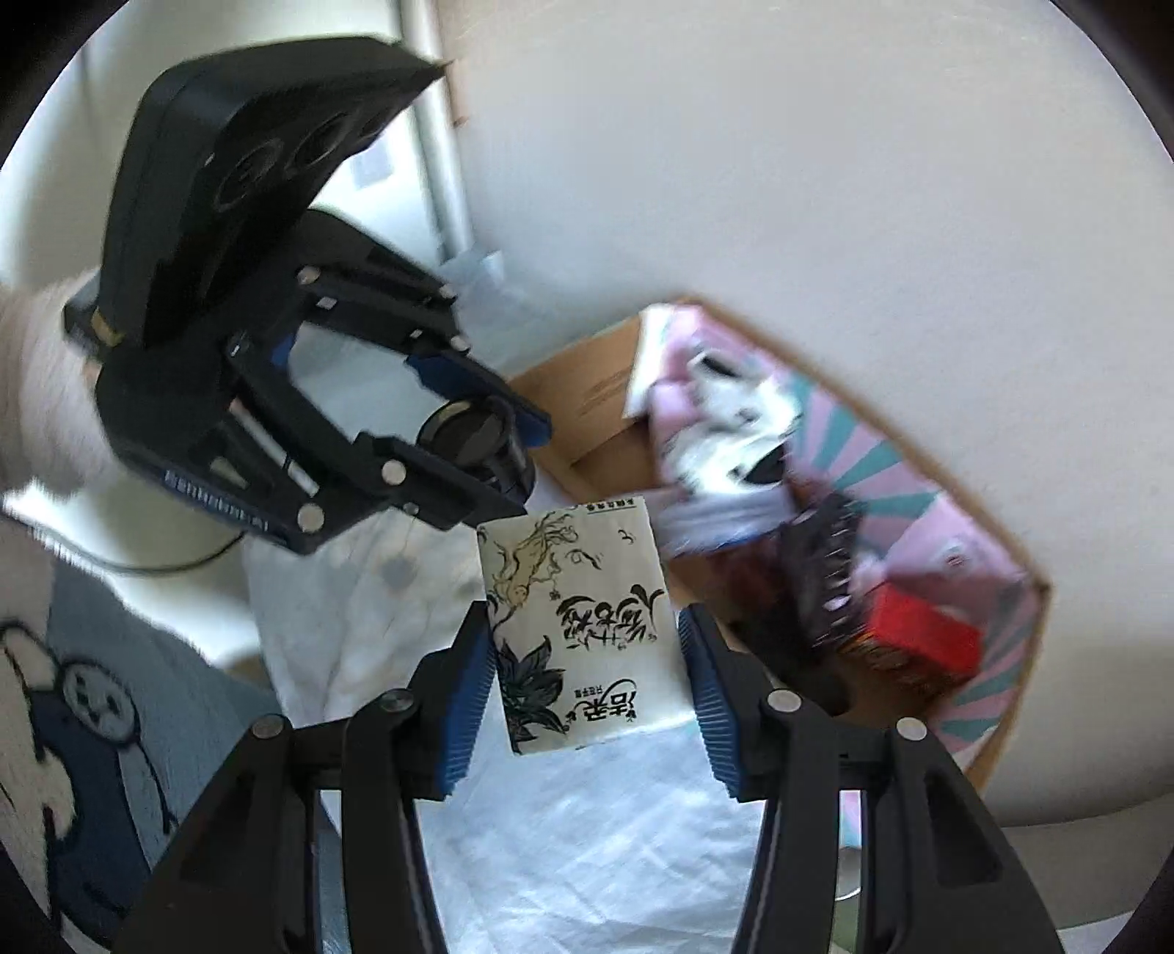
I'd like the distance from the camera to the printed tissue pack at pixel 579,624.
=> Maybe 105 millimeters.
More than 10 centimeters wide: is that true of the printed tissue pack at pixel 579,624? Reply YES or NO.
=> NO
